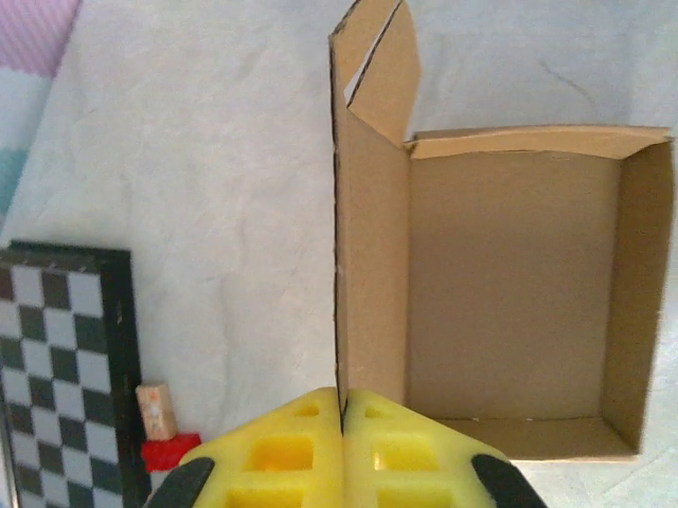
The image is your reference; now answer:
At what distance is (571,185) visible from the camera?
10.51 inches

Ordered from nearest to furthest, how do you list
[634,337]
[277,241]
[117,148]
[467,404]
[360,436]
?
[360,436] < [634,337] < [467,404] < [277,241] < [117,148]

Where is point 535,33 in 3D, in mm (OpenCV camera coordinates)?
(133, -146, 271)

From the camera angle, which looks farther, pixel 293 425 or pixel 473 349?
pixel 473 349

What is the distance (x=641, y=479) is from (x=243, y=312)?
0.34 metres

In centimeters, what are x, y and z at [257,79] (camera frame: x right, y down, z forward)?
(-6.3, -14.5, 34.2)

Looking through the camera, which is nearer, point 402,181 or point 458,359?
point 402,181

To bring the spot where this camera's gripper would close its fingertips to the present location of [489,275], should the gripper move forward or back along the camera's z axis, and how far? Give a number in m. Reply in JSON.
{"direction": "forward", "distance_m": 0.191}

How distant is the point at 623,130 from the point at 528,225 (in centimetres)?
7.6

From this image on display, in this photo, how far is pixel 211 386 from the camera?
16.42 inches

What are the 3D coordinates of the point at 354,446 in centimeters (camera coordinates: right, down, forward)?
(0.3, 3.1, 6.7)

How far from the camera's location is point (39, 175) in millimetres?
445

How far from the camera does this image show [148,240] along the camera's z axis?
411 mm

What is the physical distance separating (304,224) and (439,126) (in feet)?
0.43

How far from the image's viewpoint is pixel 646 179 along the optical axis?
242 mm

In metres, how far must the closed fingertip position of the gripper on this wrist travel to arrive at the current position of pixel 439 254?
0.21

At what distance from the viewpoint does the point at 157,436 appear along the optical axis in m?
0.44

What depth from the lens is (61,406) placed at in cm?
43.8

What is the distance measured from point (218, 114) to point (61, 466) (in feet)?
1.37

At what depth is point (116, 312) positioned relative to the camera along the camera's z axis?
1.336ft

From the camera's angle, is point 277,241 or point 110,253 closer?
point 277,241

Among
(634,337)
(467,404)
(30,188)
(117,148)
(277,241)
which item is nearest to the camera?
(634,337)

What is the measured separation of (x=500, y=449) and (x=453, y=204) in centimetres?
16.4

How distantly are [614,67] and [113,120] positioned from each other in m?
0.41

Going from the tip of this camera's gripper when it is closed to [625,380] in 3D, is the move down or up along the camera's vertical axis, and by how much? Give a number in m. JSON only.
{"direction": "down", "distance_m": 0.045}

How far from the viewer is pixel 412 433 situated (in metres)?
0.07

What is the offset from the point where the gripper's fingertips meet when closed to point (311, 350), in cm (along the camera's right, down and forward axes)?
(-2.1, 5.0, 27.7)
